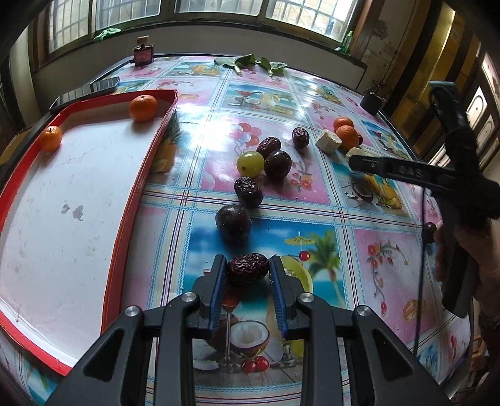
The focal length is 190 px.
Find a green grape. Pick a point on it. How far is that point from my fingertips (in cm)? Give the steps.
Where the fingertips would meet: pixel (247, 261), depth ≈ 13.1 cm
Green grape: pixel (250, 161), depth ≈ 16.1 cm
Forward = object depth − fingertip depth = 16.1 − 13.1 = 3.0 cm
Right of the fingertips ≈ 0.3 cm
Down from the fingertips ≈ -7.8 cm
Straight-line distance = √(forward² + right² + down²) = √(3.0² + 0.3² + (-7.8)²) = 8.4 cm
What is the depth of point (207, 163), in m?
0.177
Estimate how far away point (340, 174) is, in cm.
20.9
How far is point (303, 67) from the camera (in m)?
0.959
